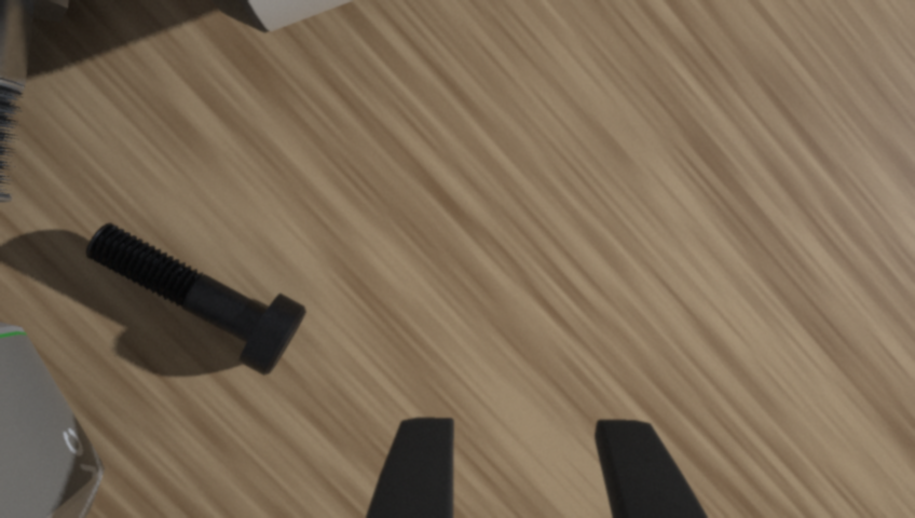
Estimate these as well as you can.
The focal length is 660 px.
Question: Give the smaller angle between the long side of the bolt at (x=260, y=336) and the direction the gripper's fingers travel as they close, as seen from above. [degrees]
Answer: 29

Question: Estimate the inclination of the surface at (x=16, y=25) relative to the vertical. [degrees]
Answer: 14

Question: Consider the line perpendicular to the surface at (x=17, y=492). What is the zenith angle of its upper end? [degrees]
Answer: 82

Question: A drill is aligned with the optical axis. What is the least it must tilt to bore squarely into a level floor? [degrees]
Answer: 6

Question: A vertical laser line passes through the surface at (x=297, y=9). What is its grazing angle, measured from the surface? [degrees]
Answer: 3

